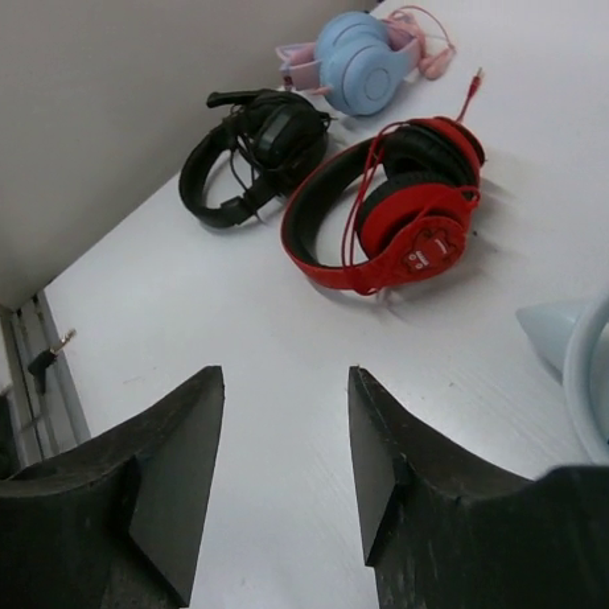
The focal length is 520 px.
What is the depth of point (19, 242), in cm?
70.2
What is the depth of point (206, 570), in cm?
37.9
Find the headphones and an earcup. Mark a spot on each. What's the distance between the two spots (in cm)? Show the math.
Headphones: pixel (279, 132), depth ≈ 52.7 cm
Earcup: pixel (349, 25), depth ≈ 56.9 cm
Offset across the image ≈ 15.4 cm
Depth offset = 56.9 - 52.7 = 4.2 cm
Total distance = √(offset across the image² + depth offset²) = √(15.4² + 4.2²) = 16.0 cm
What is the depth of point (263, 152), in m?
0.53
